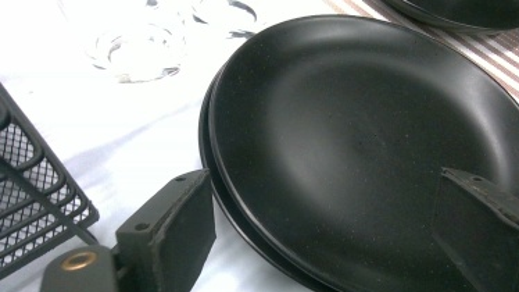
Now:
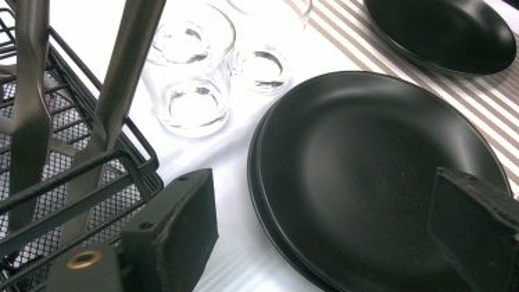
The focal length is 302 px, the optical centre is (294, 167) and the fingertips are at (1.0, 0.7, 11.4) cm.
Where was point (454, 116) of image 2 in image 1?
[469, 68]
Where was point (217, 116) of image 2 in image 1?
[168, 67]
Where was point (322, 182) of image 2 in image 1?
[302, 144]
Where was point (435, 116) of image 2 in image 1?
[445, 68]
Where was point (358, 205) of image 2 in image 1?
[349, 170]
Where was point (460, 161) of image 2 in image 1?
[478, 121]
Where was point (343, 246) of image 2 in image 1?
[328, 223]
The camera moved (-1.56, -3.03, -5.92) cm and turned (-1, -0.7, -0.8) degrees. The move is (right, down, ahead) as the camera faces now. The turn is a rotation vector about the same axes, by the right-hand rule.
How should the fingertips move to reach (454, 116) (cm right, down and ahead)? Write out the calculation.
Match in image 1: (469, 68)
Lens distortion: small
Without the rotation = (469, 68) rotated by (1, 0.7, 0.8) degrees = (476, 64)
Disparity in y = 64 - 116 = -52 px
Pixels from centre = 64 - 167 = -103 px
Depth = (focal length * move down - pixels from centre * move ahead) / disparity = (302 * (-3.03) - (-103) * (-5.92)) / (-52) = (-915.06 - 609.76) / (-52) = -1524.82 / (-52) = 29.3 cm
Right of the camera = (x - centre x) * depth / focal length = (454 - 294) * 29.3 / 302 = 15.5 cm
Down from the camera = (y - centre y) * depth / focal length = (116 - 167) * 29.3 / 302 = -4.9 cm
Offset = (right, down, depth) - fingertips = (15.5, -4.9, 29.3) - (1.0, 0.7, 11.4) = (14.5, -5.6, 17.9) cm
Between the fingers? no
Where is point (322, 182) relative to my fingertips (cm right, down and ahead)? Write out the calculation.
Match in image 1: (302, 144)
Lens distortion: small
Without the rotation = (302, 144) rotated by (1, 0.7, 0.8) degrees = (306, 139)
Disparity in y = 139 - 182 = -43 px
Pixels from centre = 139 - 167 = -28 px
Depth = (focal length * move down - pixels from centre * move ahead) / disparity = (302 * (-3.03) - (-28) * (-5.92)) / (-43) = (-915.06 - 165.76) / (-43) = -1080.82 / (-43) = 25.1 cm
Right of the camera = (x - centre x) * depth / focal length = (322 - 294) * 25.1 / 302 = 2.3 cm
Down from the camera = (y - centre y) * depth / focal length = (182 - 167) * 25.1 / 302 = 1.2 cm
Offset = (right, down, depth) - fingertips = (2.3, 1.2, 25.1) - (1.0, 0.7, 11.4) = (1.3, 0.5, 13.7) cm
Between the fingers? no
